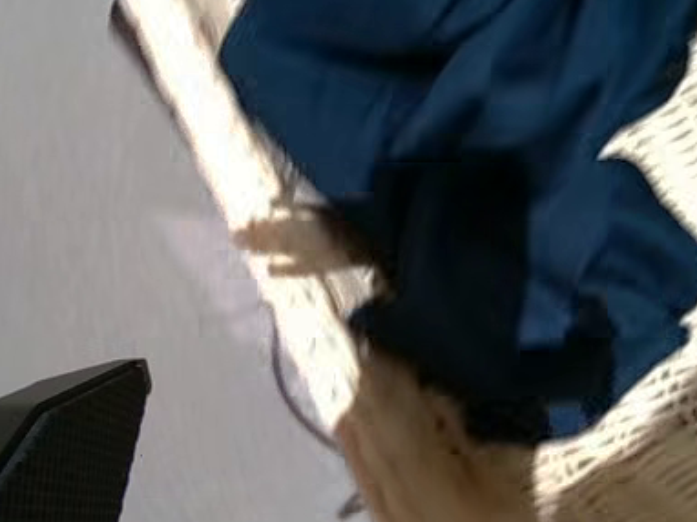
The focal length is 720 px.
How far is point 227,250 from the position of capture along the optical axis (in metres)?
0.607

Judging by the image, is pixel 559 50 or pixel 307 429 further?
pixel 307 429

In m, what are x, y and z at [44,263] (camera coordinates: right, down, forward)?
(-0.265, 0.003, 0.633)

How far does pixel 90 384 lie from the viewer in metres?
0.093

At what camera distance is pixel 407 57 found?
10.03 inches

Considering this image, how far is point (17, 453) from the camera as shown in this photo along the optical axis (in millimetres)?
76

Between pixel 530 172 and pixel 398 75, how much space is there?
0.188ft

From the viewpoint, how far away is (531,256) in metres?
0.258

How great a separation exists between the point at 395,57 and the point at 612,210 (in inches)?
3.69

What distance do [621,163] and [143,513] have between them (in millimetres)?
509

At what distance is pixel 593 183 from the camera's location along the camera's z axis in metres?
0.257

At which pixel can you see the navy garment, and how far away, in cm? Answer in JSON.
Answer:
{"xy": [484, 90], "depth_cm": 24.3}

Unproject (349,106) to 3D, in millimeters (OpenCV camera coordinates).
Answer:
(0, -53, 250)

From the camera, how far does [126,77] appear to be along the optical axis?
2.052 ft

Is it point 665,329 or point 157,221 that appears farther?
point 157,221

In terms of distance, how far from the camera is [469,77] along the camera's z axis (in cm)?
24.2

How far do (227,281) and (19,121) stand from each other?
0.770ft

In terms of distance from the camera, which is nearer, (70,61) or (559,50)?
(559,50)
